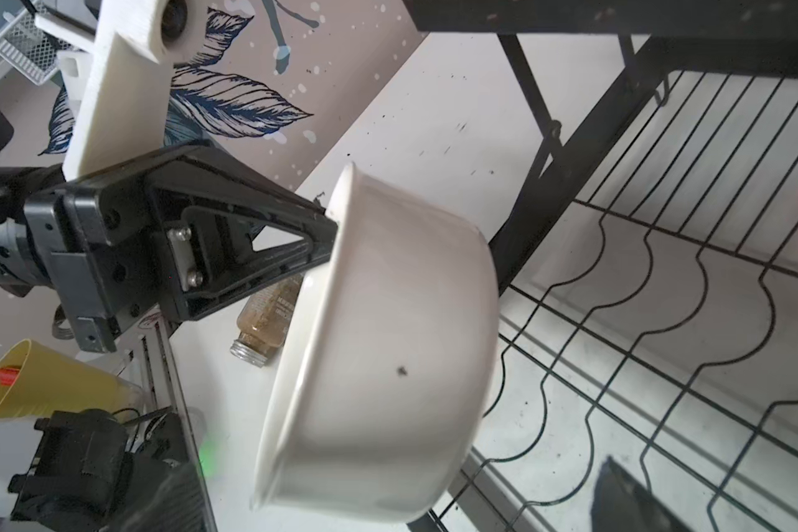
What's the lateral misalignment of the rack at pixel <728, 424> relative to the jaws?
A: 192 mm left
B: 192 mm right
B
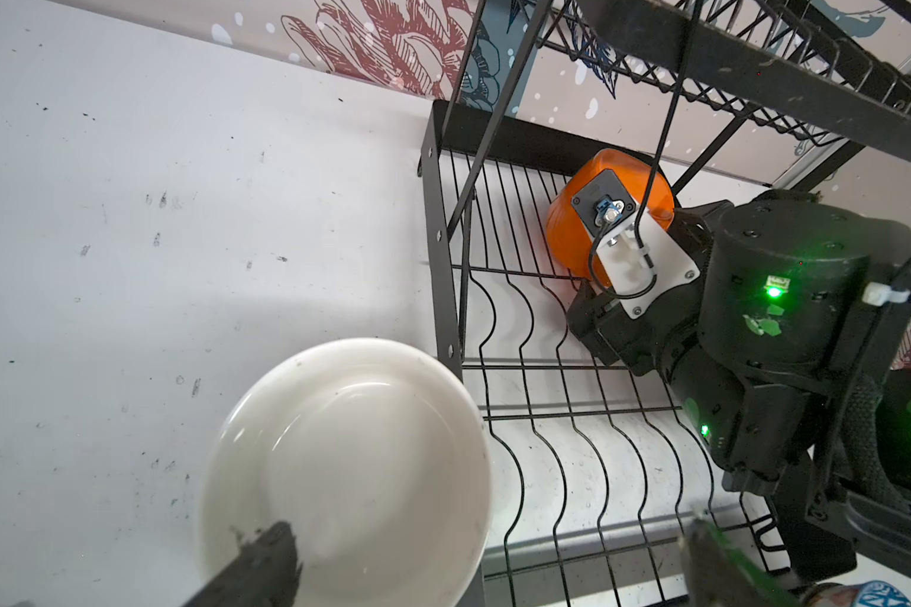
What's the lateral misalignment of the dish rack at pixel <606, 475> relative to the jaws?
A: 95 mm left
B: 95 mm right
B
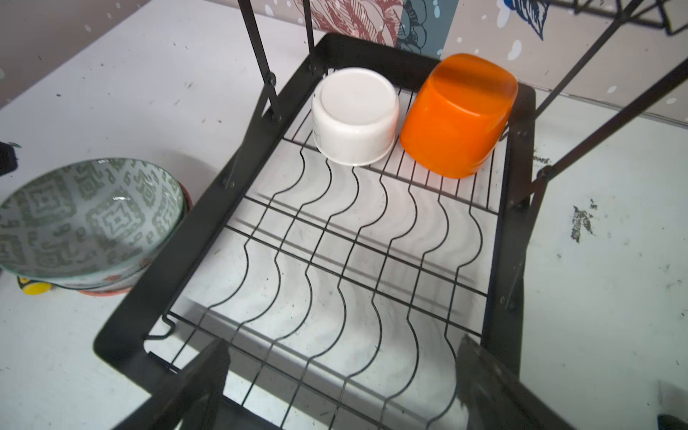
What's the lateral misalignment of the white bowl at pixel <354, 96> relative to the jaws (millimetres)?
18 mm right
